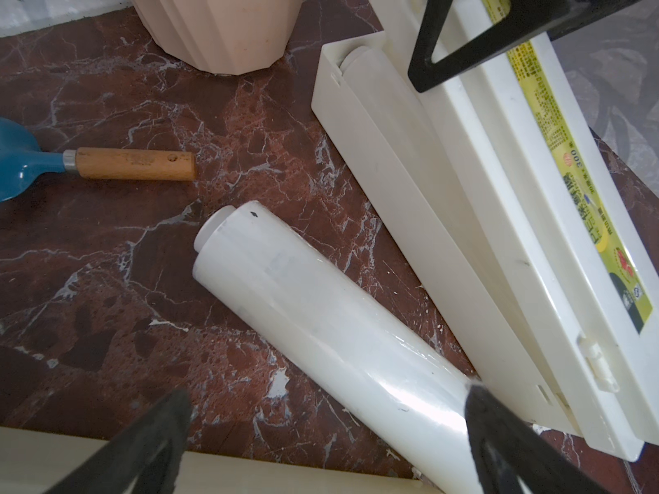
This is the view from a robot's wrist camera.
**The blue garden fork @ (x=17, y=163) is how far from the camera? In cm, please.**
19.2 cm

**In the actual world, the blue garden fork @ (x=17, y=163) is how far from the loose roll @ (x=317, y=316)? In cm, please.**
23.5 cm

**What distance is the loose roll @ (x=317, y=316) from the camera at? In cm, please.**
17.3 cm

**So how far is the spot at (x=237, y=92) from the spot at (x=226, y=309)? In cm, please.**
20.7 cm

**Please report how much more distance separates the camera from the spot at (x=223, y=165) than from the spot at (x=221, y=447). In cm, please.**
6.6 cm

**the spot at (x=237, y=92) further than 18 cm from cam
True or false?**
true

